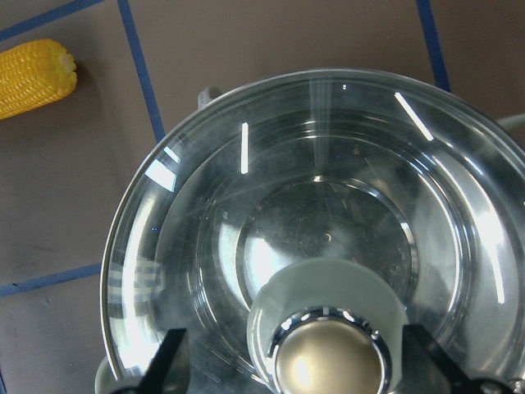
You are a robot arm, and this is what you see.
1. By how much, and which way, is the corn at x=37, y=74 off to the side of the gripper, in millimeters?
198 millimeters left
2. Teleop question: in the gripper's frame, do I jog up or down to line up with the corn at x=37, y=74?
up
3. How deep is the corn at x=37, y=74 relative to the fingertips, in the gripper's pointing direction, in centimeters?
~16.2 centimeters
